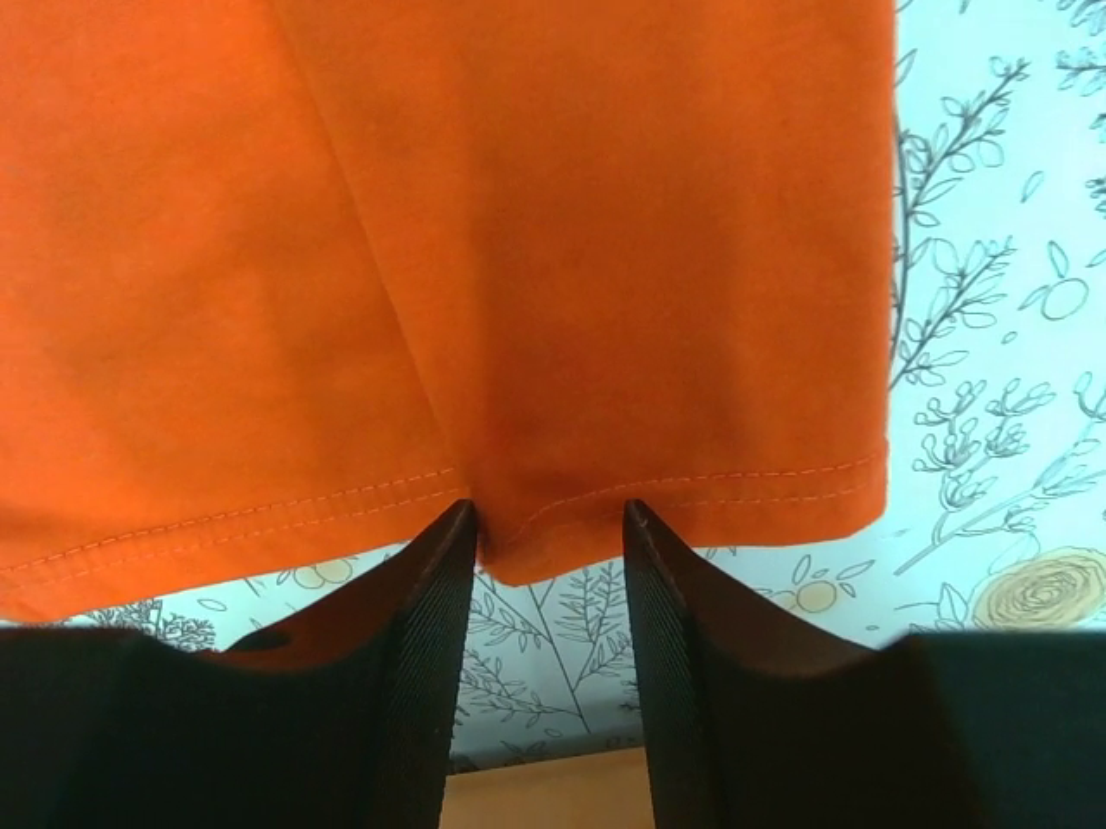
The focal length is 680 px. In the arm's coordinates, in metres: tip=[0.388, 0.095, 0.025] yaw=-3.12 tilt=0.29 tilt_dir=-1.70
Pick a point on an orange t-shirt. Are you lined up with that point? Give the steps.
Orange t-shirt: pixel (355, 266)
Where the gripper would land: (546, 498)
Gap right in the picture: about -0.035 m
Gap up in the picture: about 0.053 m
Picture right, in the arm's axes = (cos(yaw), sin(yaw)) = (cos(-3.12), sin(-3.12)) = (-1.000, -0.022)
Picture up, in the arm's axes = (-sin(yaw), cos(yaw)) = (0.022, -1.000)
Move = gap right * picture right + gap up * picture up = -0.035 * (-1.000, -0.022) + 0.053 * (0.022, -1.000) = (0.036, -0.052) m
New position = tip + move = (0.388, 0.095) + (0.036, -0.052) = (0.424, 0.043) m
Length of the move = sqrt(0.036^2 + (-0.052)^2) = 0.063 m
Lined up (within 0.02 m)? 0.063 >= 0.02, so no
